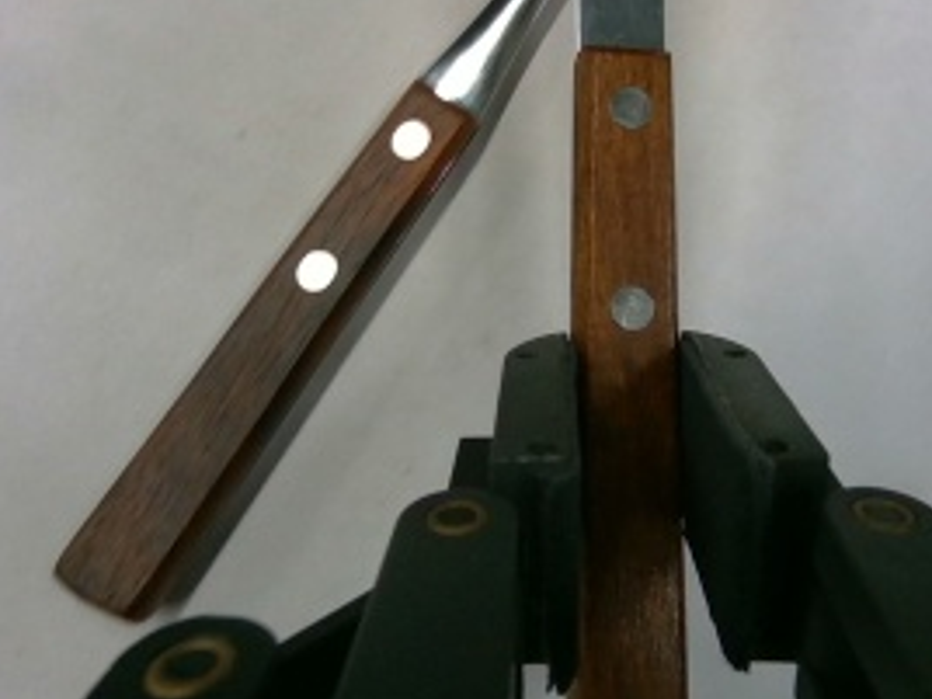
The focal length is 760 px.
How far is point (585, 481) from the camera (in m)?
0.087
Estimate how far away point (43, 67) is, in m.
0.132
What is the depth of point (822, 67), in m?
0.144
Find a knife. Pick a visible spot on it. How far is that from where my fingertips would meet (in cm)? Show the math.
Where the fingertips would meet: at (627, 395), depth ≈ 11.4 cm
Knife: at (627, 276), depth ≈ 8.8 cm
Ahead = object depth − fingertip depth = 8.8 − 11.4 = -2.6 cm
Right of the fingertips ≈ -0.2 cm
Down from the fingertips ≈ -1.5 cm
Straight-line distance = √(ahead² + right² + down²) = √((-2.6)² + (-0.2)² + (-1.5)²) = 3.0 cm
